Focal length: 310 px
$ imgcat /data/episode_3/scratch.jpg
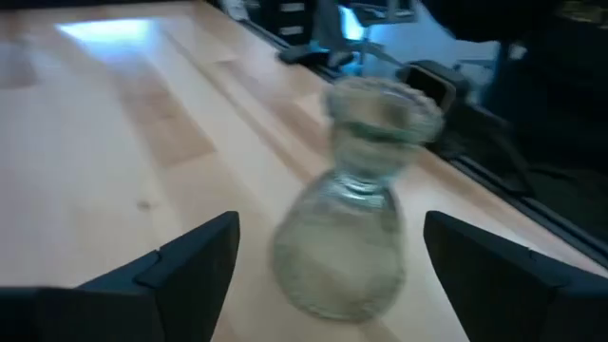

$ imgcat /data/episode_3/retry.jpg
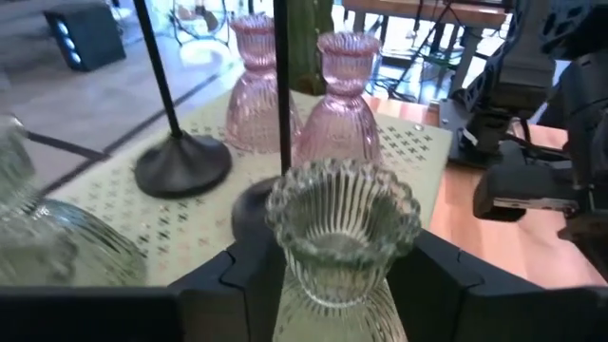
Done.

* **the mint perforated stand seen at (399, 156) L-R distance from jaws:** 2.6 inches to the right.
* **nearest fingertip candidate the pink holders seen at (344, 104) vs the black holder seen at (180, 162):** The pink holders.
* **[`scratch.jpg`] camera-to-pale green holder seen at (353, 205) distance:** 5.0 inches.
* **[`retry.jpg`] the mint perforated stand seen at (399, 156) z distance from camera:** 9.9 inches.
